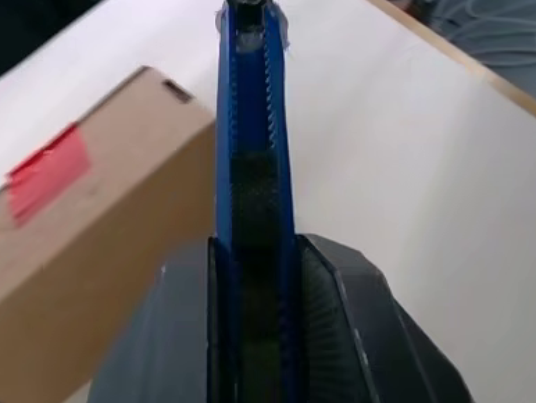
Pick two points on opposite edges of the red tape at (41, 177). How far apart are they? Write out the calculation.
True size ≈ 4.8 cm
Opposite edges: (10, 203), (83, 143)
Apparent size = √((83 − 10)² + (203 − 143)²) = 94 px
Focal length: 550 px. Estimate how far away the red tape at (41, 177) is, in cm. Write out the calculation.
Depth = focal length × true size ÷ apparent size = 550 × 4.8 ÷ 94 = 28.1 cm
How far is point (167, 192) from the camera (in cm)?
22.7
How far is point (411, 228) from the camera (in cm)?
19.9
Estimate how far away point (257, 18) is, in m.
0.134
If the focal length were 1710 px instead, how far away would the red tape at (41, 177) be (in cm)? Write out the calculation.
Depth = focal length × true size ÷ apparent size = 1710 × 4.8 ÷ 94 = 87.3 cm
